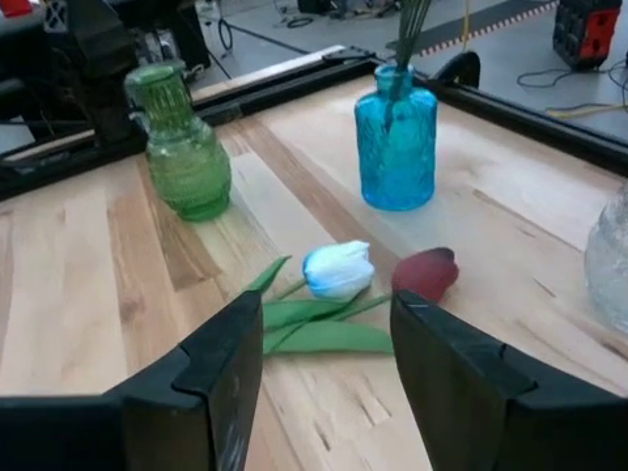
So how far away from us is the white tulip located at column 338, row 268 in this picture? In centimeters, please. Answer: 26.9
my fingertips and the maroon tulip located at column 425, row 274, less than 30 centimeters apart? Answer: Yes.
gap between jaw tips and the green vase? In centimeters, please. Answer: 27.9
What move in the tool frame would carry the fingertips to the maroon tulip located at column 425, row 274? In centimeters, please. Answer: right by 7.4, then down by 5.6, then forward by 14.0
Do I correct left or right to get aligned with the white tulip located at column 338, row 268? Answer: right
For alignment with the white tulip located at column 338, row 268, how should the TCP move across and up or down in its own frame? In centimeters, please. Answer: right by 2.1, then down by 5.7
